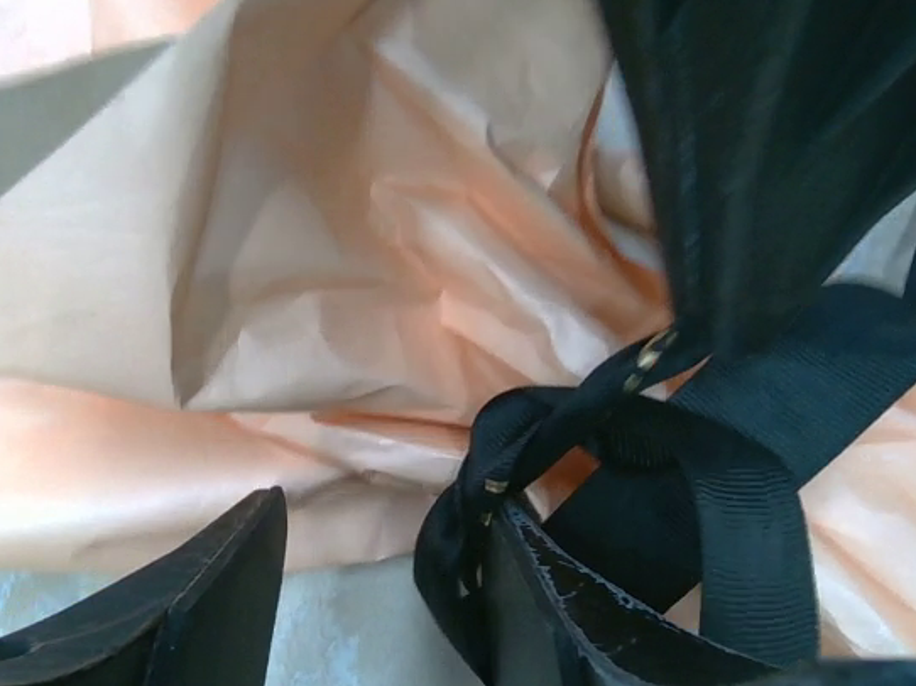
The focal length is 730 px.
The gap between the jaw tips and the ribbon at (705,472) is about 0.06 metres.
